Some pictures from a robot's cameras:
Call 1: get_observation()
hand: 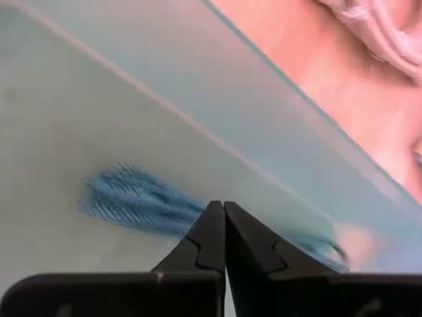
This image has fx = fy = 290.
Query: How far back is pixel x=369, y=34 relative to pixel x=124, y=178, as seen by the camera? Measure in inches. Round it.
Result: Roughly 3 in farther from the camera.
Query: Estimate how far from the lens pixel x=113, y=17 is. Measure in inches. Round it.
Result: Approximately 5 in.
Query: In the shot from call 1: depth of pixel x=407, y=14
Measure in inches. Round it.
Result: 9 in, roughly.
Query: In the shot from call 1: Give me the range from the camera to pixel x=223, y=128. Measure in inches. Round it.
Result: Around 6 in.
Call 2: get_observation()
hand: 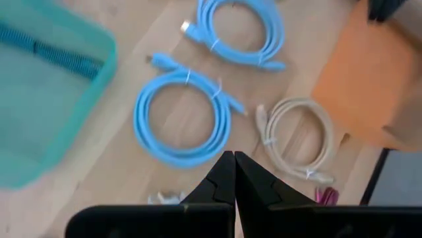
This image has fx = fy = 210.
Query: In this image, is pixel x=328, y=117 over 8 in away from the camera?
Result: Yes
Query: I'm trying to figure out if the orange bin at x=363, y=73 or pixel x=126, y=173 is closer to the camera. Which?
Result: I'd say pixel x=126, y=173.
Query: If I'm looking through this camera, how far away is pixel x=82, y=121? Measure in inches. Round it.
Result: It's 11 in away.
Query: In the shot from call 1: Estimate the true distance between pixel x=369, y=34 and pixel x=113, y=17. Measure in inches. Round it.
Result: Straight line: 7 in.
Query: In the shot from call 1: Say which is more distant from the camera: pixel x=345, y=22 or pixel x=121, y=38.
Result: I think pixel x=345, y=22.
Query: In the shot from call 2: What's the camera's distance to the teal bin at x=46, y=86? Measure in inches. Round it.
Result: That's 11 in.
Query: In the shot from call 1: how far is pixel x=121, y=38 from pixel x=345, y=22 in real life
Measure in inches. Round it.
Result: Estimated: 6 in.
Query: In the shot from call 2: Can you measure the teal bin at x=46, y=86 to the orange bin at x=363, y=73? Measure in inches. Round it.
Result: 21 in or so.
